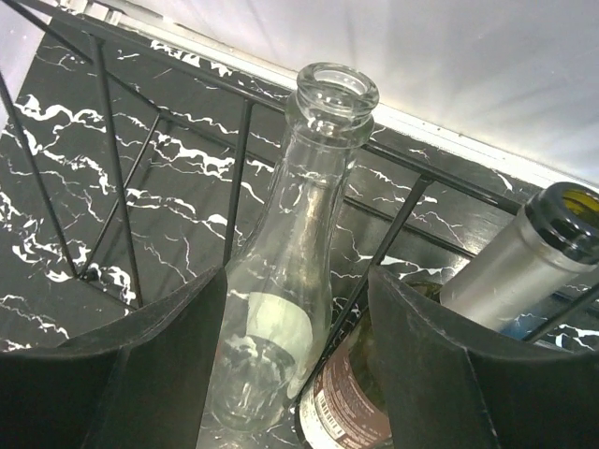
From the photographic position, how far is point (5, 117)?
0.415 metres

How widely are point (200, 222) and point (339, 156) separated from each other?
26.9 centimetres

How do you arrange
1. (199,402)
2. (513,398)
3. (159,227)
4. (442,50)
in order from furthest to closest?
(159,227)
(442,50)
(199,402)
(513,398)

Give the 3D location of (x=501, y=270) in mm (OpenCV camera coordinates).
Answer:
(72, 15, 130)

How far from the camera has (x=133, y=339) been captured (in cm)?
7.7

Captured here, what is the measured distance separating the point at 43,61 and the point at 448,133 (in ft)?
1.486

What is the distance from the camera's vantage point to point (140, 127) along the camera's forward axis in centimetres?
39.2

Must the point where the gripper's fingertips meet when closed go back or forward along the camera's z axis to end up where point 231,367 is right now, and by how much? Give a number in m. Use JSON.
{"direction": "forward", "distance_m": 0.085}

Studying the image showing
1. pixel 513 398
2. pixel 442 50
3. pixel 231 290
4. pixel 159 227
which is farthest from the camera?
pixel 159 227

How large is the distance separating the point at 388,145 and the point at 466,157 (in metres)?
0.074

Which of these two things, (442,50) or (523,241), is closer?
(523,241)

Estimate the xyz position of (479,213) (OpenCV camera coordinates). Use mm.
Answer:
(167, -14, 339)

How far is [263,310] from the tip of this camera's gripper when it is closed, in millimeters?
59

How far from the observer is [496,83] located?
244mm

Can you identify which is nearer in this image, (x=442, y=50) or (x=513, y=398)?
(x=513, y=398)

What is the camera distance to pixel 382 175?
0.354 m

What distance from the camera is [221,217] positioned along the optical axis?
1.230 feet

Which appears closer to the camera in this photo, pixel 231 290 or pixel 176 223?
pixel 231 290

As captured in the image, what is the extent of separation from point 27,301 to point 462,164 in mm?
481

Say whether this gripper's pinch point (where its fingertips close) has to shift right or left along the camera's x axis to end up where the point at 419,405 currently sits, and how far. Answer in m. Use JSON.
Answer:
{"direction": "right", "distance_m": 0.031}

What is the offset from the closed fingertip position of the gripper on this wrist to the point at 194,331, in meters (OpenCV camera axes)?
(-0.029, 0.010, -0.044)

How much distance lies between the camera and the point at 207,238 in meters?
0.376

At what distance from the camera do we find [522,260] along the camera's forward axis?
0.401ft

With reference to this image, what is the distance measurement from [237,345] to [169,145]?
0.250 meters

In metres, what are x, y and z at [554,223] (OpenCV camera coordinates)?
(0.078, -0.002, 0.112)

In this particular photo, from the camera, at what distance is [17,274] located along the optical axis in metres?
0.406

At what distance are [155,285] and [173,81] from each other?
0.712 ft
